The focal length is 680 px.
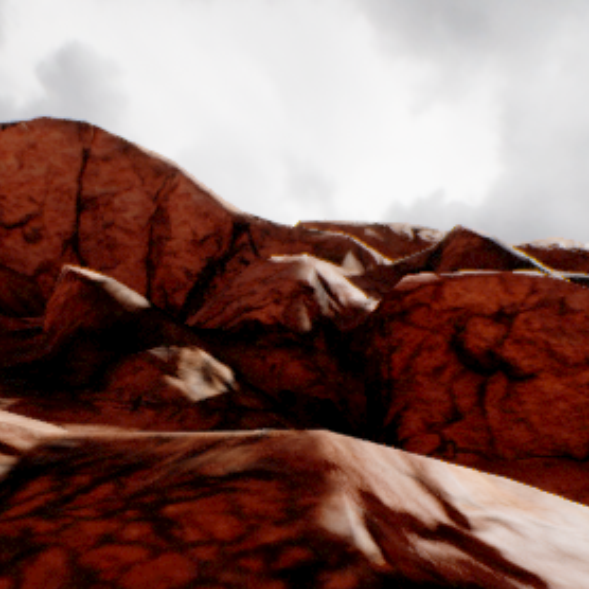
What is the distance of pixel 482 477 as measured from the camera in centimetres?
637

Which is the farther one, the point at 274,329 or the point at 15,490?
the point at 274,329

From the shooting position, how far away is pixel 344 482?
4746 millimetres

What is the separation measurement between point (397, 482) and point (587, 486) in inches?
348

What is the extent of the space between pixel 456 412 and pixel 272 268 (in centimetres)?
774

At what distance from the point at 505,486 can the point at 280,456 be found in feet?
8.33

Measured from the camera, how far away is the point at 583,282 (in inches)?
1092

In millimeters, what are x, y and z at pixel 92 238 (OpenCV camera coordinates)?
(-8166, -2195, 27283)

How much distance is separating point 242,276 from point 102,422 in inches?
389

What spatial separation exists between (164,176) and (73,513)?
2524 cm

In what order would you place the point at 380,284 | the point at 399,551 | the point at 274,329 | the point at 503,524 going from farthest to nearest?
the point at 380,284
the point at 274,329
the point at 503,524
the point at 399,551

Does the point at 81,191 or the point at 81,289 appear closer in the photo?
the point at 81,289

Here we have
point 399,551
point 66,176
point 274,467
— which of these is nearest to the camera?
point 399,551

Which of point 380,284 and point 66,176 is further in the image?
point 66,176

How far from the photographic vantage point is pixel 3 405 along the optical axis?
465 inches

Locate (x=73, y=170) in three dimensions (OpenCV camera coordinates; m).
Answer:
(-9.37, -5.09, 28.96)

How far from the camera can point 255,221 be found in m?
26.7

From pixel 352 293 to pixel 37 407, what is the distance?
10.6 metres

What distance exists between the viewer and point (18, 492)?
5114 millimetres

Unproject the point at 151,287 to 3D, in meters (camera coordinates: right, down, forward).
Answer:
(-5.38, -0.23, 25.33)

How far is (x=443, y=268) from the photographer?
89.7 feet

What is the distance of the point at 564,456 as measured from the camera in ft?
43.9

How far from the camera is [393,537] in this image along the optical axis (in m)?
4.35
